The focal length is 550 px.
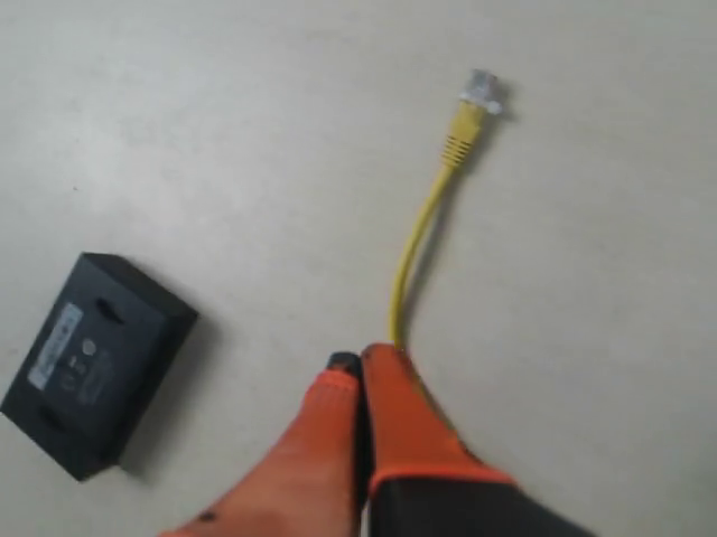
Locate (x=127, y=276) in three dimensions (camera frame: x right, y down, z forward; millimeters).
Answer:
(-104, 15, 251)

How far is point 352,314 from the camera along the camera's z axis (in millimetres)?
237

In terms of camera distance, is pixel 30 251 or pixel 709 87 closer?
pixel 709 87

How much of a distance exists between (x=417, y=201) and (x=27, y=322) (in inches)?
8.07

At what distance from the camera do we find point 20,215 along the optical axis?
287 millimetres

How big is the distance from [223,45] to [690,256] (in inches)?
8.65

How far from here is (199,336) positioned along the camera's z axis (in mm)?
254

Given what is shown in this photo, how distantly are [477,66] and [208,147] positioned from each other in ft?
0.42

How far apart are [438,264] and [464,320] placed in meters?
0.03

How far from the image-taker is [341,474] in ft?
0.24

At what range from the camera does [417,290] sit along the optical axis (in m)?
0.23

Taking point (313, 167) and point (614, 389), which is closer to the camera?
point (614, 389)

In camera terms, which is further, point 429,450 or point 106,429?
point 106,429

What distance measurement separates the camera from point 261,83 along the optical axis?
258 mm

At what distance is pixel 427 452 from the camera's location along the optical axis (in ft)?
0.25

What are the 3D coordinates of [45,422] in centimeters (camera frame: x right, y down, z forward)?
(-13.7, 7.8, 24.5)

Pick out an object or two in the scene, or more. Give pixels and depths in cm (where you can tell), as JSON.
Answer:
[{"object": "box", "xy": [93, 360], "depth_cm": 24.0}, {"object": "cable", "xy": [417, 235]}]

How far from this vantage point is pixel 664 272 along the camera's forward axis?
207 mm
